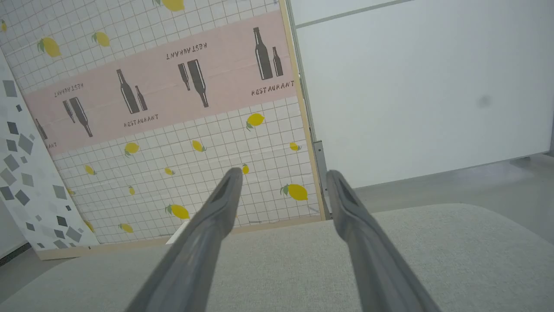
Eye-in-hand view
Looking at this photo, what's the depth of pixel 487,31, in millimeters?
863
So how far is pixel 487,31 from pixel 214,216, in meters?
1.321
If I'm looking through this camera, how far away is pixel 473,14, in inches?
33.5
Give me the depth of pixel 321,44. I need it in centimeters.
93.8
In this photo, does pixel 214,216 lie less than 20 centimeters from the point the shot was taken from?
Yes
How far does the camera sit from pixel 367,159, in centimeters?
107.2
